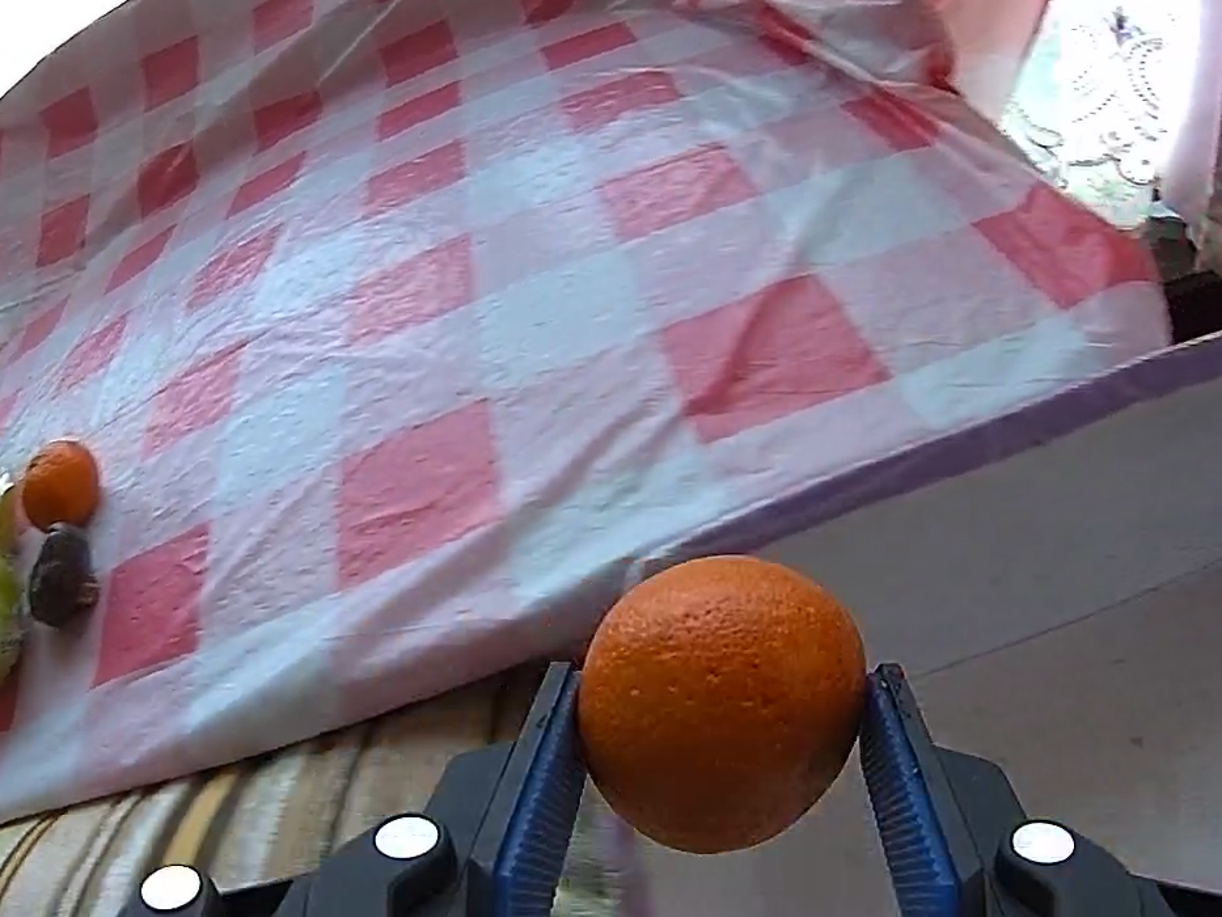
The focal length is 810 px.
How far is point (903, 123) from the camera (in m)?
0.302
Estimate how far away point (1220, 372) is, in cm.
20.1
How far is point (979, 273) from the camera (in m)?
0.237
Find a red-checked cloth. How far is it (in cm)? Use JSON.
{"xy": [561, 197], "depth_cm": 31.8}
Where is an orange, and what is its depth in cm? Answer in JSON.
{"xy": [721, 681], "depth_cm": 9.9}
